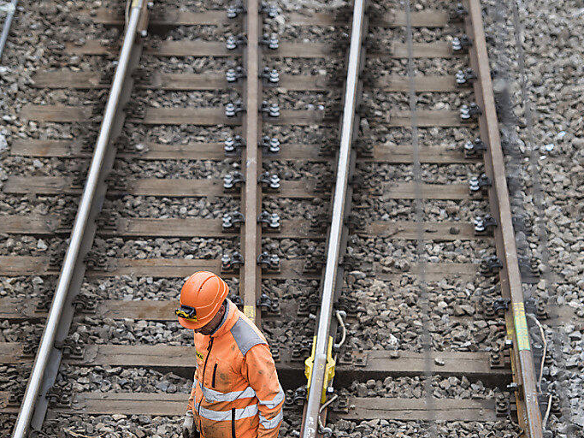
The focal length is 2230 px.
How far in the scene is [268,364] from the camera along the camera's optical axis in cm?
1196

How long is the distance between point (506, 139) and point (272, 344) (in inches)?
179

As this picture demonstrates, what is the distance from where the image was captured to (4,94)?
2087 cm

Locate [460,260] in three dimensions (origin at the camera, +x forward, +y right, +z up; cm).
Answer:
(1728, 130, -32)

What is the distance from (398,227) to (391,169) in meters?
1.14

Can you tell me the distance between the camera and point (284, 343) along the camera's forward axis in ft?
52.6

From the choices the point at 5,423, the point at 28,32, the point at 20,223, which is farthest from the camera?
the point at 28,32

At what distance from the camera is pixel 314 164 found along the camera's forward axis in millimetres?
19056

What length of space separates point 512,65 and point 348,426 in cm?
720

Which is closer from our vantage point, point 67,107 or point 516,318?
point 516,318

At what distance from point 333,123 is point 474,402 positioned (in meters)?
5.12

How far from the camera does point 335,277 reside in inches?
652

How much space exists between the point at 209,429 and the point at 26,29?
1058 cm

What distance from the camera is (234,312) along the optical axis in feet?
39.6

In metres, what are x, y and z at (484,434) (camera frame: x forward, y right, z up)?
(14.85, 1.28, -1.43)

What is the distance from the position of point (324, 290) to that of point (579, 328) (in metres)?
1.93

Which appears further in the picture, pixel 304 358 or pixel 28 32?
pixel 28 32

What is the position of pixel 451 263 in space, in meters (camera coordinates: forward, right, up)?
(17.25, 1.23, -0.34)

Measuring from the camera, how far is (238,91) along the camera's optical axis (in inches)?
803

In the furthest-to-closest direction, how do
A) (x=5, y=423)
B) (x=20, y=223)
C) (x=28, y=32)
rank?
1. (x=28, y=32)
2. (x=20, y=223)
3. (x=5, y=423)

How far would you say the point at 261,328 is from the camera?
16187 millimetres

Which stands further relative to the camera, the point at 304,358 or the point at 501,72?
the point at 501,72

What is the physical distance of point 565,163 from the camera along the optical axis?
19.5 metres
